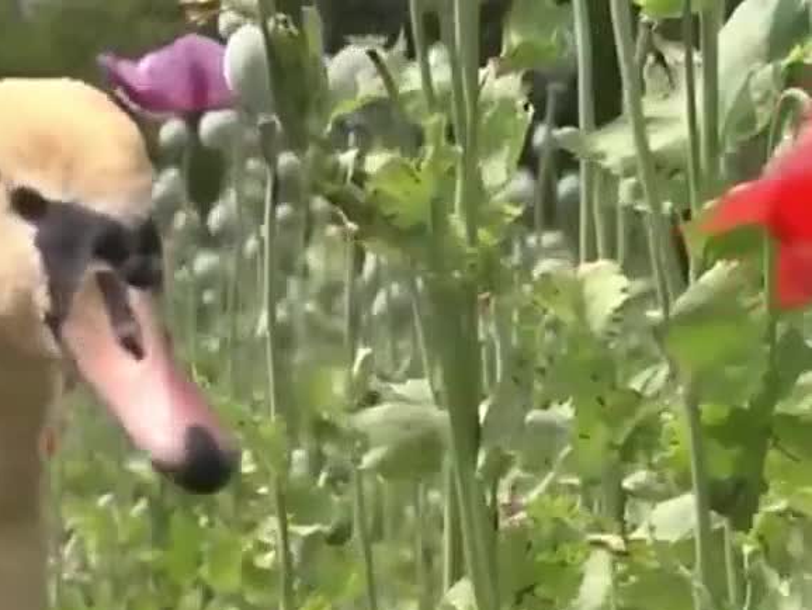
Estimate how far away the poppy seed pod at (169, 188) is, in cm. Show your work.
Edge pixels: (172, 166), (165, 215)
Real span ~ 4.3 cm
Span in pixels = sqrt((172 - 165)**2 + (215 - 166)**2) = 49 px
Focal length ~ 5070 px
Depth = focal length * real span / span in pixels = 5070 * 4.3 / 49 = 444.9 cm
